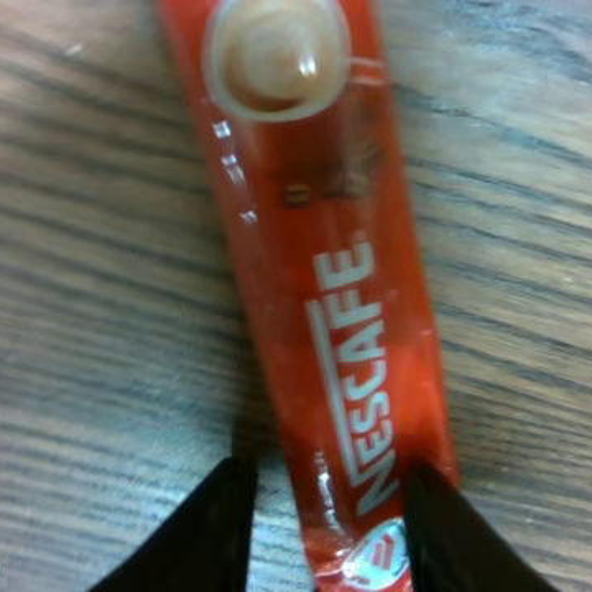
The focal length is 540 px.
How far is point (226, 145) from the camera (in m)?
0.075
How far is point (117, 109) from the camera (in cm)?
8.2
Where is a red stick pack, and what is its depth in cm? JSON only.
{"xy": [280, 60], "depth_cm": 7.0}
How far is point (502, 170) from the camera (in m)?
0.084
